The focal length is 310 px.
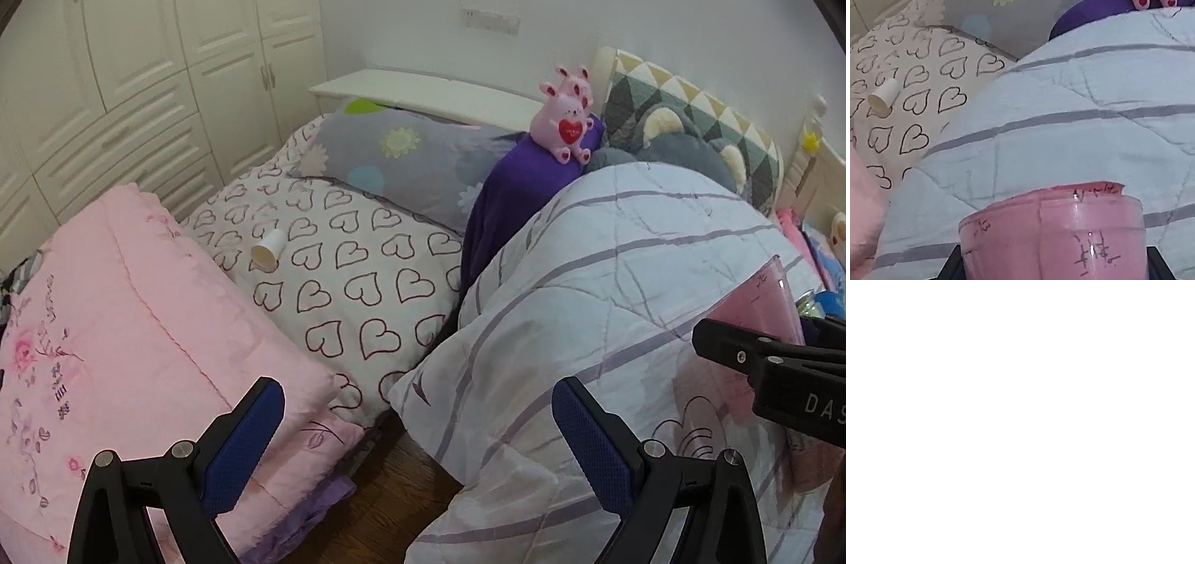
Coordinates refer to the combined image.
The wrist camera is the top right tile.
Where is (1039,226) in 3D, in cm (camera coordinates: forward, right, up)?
(7.6, 0.4, -2.2)

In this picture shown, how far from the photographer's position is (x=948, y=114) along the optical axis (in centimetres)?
78.6

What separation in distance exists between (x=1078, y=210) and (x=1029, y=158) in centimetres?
9.8

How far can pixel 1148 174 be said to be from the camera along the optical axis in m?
0.16

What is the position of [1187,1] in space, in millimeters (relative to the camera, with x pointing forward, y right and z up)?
(537, 326, 295)

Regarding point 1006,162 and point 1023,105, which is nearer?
point 1006,162

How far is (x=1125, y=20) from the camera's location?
0.25 m

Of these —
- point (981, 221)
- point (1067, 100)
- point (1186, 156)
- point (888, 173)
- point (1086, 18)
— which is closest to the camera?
point (981, 221)

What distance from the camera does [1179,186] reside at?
0.15 metres

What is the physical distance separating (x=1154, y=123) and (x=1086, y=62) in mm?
67

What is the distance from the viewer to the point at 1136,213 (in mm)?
85

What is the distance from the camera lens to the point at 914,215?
0.17 meters

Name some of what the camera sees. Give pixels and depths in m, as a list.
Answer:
- quilt (1187, 109): 0.182 m

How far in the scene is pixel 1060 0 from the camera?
2.532ft

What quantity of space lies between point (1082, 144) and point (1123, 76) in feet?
0.21

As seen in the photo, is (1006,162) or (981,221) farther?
(1006,162)

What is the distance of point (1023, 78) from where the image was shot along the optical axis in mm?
216

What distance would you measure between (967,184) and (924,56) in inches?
34.70
